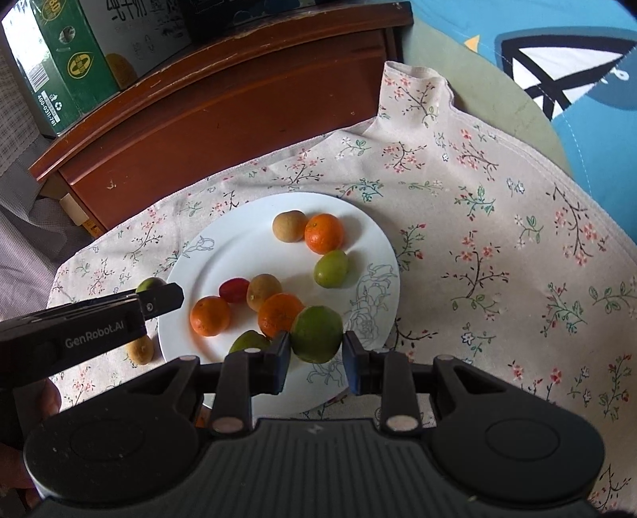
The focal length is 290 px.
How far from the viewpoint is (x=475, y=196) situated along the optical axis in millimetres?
244

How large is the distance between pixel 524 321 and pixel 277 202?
0.241 m

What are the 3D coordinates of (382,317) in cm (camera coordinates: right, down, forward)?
(4.5, 3.3, 19.4)

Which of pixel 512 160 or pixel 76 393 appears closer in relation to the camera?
pixel 512 160

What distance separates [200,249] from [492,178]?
0.278 meters

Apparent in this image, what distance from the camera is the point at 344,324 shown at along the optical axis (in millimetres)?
206

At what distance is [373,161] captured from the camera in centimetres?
30.4

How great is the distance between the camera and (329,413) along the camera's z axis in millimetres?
175

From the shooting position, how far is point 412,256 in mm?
229

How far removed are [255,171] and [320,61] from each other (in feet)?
0.501

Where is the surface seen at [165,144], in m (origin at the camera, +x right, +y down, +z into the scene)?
(-0.173, -0.144, 0.292)

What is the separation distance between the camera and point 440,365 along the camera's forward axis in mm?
82

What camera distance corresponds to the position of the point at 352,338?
0.409 feet

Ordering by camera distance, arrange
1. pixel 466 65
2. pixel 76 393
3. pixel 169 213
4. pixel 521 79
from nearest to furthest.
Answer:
pixel 521 79 < pixel 466 65 < pixel 76 393 < pixel 169 213

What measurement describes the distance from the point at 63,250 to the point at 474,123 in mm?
699

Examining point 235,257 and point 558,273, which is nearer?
point 558,273

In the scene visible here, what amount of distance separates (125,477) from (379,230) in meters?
0.228

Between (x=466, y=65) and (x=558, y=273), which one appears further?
(x=466, y=65)

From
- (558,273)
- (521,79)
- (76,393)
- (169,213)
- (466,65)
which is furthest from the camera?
(169,213)

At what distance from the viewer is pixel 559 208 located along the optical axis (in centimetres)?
14.5

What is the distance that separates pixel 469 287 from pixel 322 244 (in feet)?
0.389

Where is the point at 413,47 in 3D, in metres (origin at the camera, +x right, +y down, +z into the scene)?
(0.109, -0.243, 0.246)

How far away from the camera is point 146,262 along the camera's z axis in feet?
0.987
